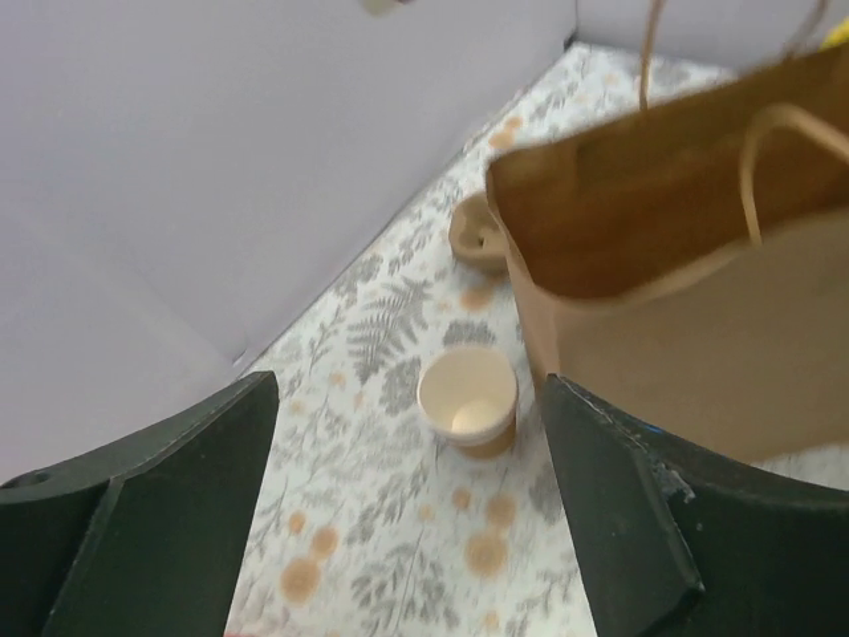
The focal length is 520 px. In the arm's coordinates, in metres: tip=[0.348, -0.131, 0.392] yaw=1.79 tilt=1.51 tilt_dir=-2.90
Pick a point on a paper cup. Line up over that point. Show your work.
Paper cup: at (467, 394)
Going straight down, the gripper lands at: (526, 594)
Error right in the image ≈ -0.028 m
Error up in the image ≈ 0.152 m
Image right, in the arm's axes = (cos(yaw), sin(yaw)) = (cos(1.79), sin(1.79)) = (-0.217, 0.976)
Image up, in the arm's axes = (-sin(yaw), cos(yaw)) = (-0.976, -0.217)
Move = error right × image right + error up × image up = -0.028 × (-0.217, 0.976) + 0.152 × (-0.976, -0.217) = (-0.142, -0.060) m
New position = tip + move = (0.348, -0.131) + (-0.142, -0.060) = (0.206, -0.191) m
Distance to move = √((-0.142)² + (-0.060)²) = 0.154 m
Already lined up (within 0.02 m)? 0.154 ≥ 0.02, so no
